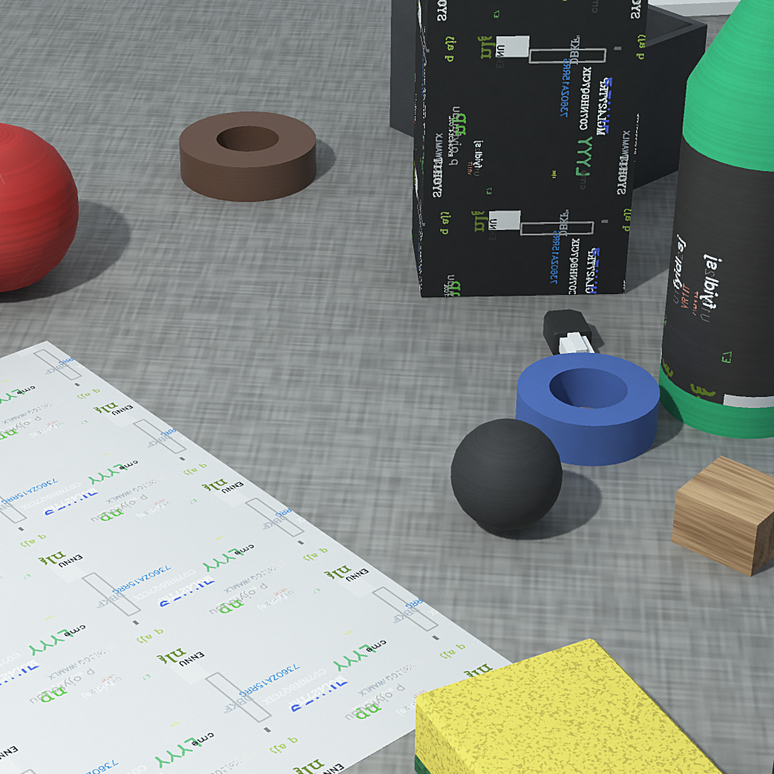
**Question:** Tell me the distance from the viewpoint to the plug at <566, 332>.
**Answer:** around 0.867 m

**Question:** Is the spot at <1, 244> or is the block at <727, 515> the farther one from the camera?
**Answer:** the spot at <1, 244>

**Question:** Which would the camera see as farther away: the spot at <374, 287> or the spot at <508, 672>?
**Answer:** the spot at <374, 287>

**Question:** Is the camera more than 2 m away from the spot at <247, 251>?
**Answer:** no

